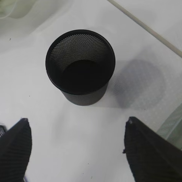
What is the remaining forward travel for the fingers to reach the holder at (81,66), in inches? 8.0 in
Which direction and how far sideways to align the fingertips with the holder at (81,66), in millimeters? Right 12 mm
